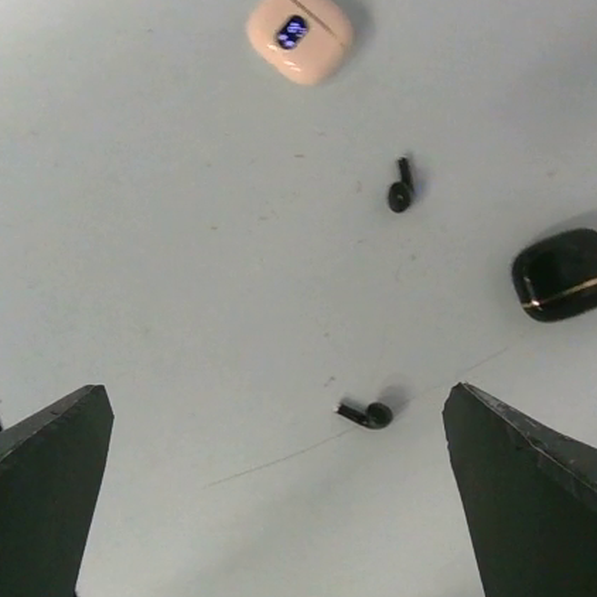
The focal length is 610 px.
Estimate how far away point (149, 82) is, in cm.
34.5
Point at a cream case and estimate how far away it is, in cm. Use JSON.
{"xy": [302, 30], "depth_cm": 31.8}
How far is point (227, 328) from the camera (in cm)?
34.6
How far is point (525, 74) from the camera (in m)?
0.338
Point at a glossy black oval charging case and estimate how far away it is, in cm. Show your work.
Location: (563, 270)
Edges: (553, 236), (578, 312)
Size in the image = √((578 − 553)² + (312 − 236)²) = 80 px
Real size ≈ 4.2 cm
Distance = focal length × real size ÷ size in the image = 610 × 4.2 ÷ 80 = 32.0 cm
